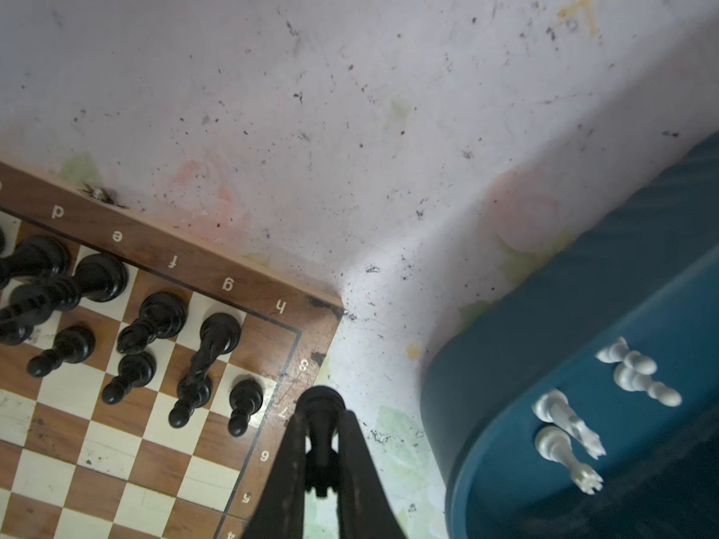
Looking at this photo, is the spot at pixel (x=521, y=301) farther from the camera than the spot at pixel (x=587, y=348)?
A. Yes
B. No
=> A
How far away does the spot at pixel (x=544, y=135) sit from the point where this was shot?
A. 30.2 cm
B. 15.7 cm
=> B
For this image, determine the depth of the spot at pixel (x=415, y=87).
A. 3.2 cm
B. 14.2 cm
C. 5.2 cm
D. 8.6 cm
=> B
